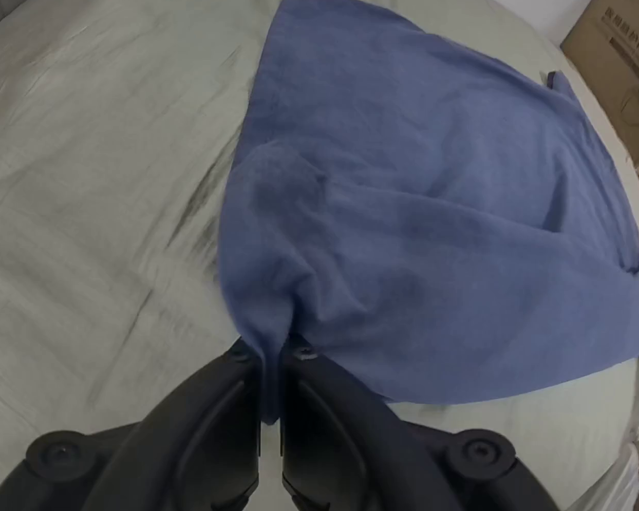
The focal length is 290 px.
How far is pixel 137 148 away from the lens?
0.140m

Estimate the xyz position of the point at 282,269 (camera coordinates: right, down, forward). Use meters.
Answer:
(-0.019, 0.008, 0.150)

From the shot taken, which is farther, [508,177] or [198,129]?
[508,177]

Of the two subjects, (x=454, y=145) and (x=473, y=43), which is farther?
(x=473, y=43)

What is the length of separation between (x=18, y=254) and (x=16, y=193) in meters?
0.043

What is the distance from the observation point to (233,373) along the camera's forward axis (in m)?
0.083

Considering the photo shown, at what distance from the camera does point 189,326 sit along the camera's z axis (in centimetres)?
12.3

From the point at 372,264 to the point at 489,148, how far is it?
0.609 feet

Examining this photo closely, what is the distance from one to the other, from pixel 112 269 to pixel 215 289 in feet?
0.173

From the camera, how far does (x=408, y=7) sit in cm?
30.8

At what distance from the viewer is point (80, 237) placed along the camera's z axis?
11.6 cm

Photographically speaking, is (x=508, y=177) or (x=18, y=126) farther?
(x=508, y=177)

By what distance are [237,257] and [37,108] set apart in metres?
0.195

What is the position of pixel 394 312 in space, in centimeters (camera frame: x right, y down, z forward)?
(4.4, 3.4, 16.7)

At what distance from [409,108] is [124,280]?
0.247m

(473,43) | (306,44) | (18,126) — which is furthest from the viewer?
(473,43)

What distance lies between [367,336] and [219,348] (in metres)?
0.079

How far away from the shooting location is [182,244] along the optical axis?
0.133 metres

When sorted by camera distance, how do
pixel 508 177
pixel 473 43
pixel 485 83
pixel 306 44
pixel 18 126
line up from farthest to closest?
pixel 473 43
pixel 485 83
pixel 508 177
pixel 306 44
pixel 18 126

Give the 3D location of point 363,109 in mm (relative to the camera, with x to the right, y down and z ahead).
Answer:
(38, -113, 210)

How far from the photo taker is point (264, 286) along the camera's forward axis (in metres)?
0.145

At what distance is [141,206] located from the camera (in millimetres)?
131

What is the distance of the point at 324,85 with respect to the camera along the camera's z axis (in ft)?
0.672
